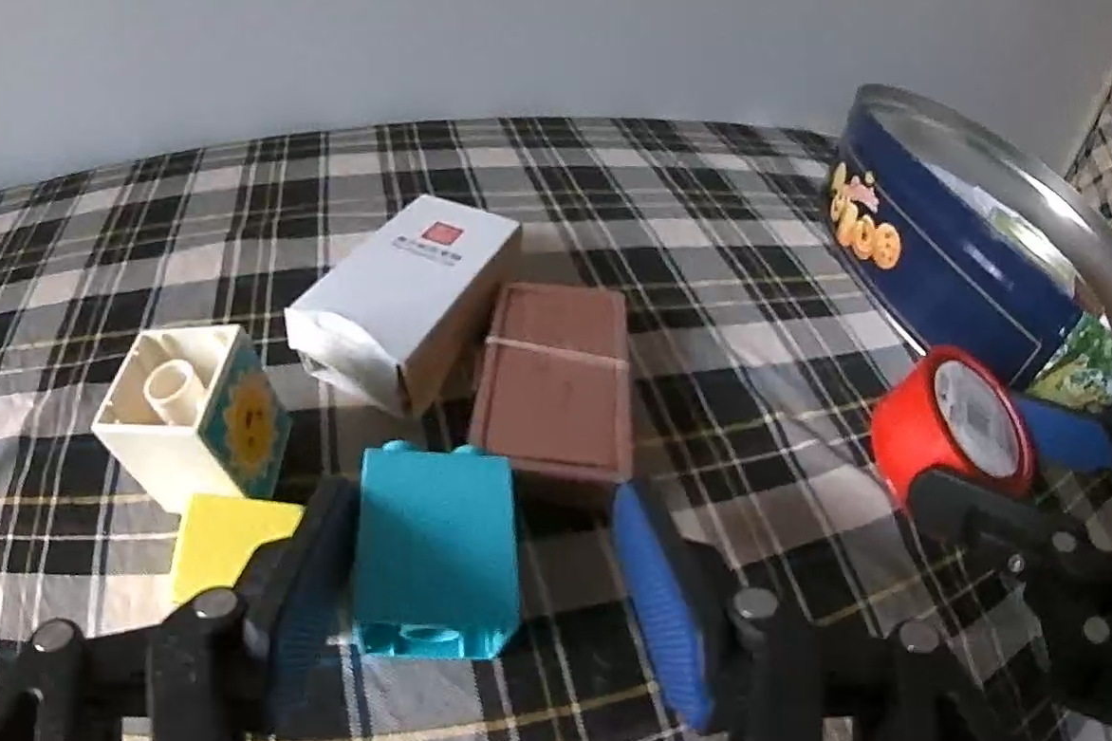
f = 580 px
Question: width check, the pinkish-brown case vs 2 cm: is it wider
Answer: Yes

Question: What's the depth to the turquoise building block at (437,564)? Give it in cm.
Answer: 10.5

